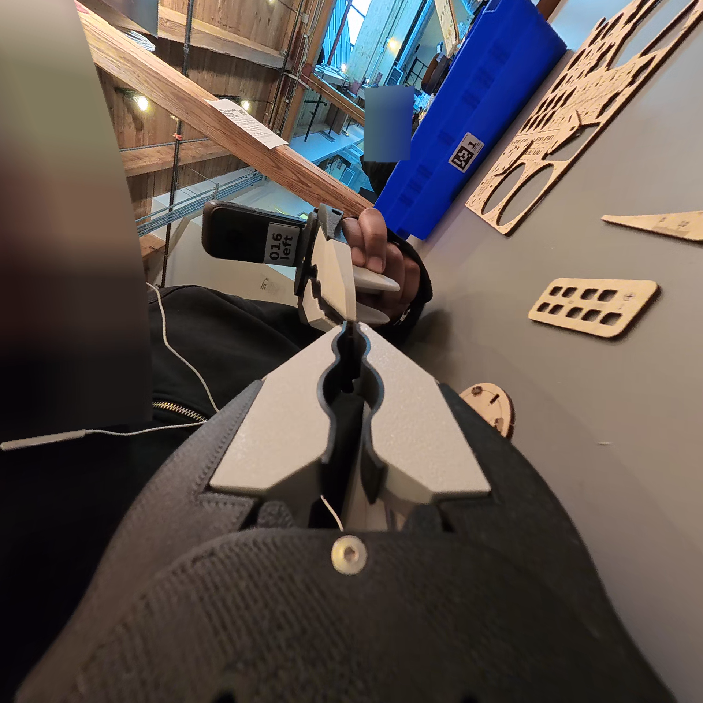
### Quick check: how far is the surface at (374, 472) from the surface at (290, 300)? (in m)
4.356

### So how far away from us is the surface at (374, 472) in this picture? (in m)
0.073

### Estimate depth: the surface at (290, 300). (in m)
4.267

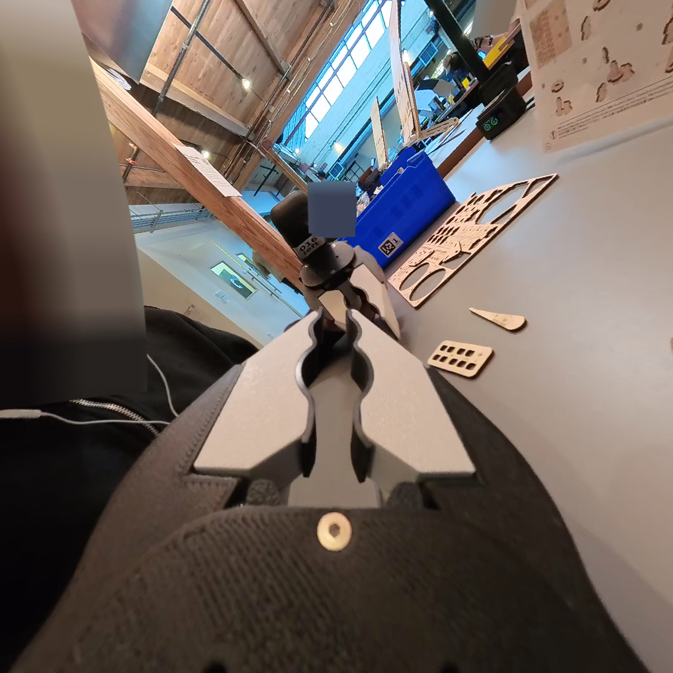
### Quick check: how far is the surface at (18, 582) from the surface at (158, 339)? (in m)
0.247

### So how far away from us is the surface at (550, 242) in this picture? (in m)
0.220

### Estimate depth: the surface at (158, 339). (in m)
0.370

